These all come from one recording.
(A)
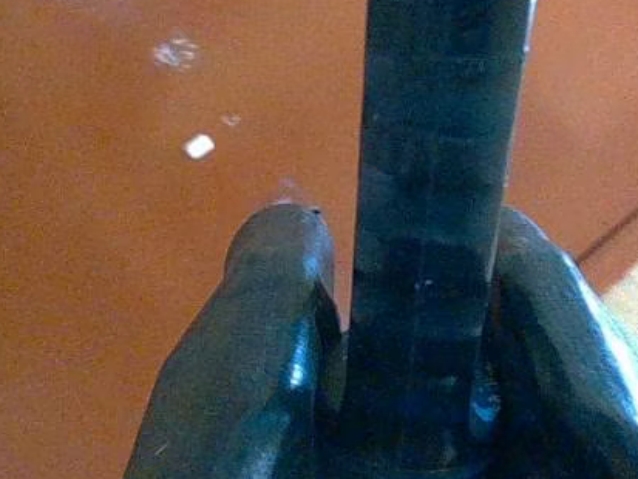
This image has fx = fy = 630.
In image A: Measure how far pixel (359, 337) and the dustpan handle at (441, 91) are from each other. 0.027 meters
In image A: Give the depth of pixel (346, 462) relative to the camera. 0.071 meters
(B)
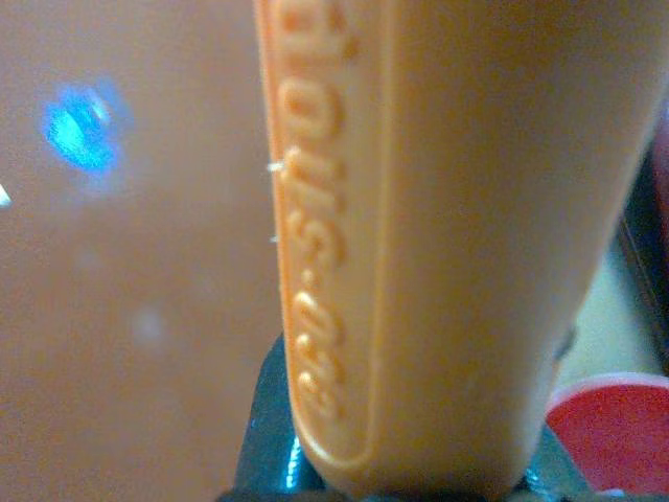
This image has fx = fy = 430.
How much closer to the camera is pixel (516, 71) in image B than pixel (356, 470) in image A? 0.032 meters
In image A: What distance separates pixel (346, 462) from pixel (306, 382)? 0.013 meters
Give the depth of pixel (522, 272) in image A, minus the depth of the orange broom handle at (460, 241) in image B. 0.025 meters
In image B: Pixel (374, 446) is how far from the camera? 0.061 meters
